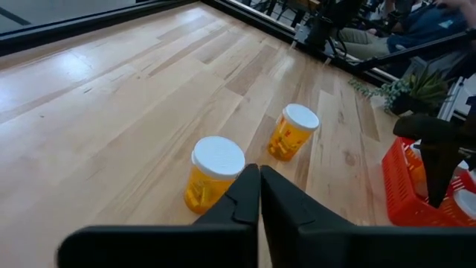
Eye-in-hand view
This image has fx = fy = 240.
| the white cap at <217, 153> depth along approach from the jaw tips | 9.0 centimetres |
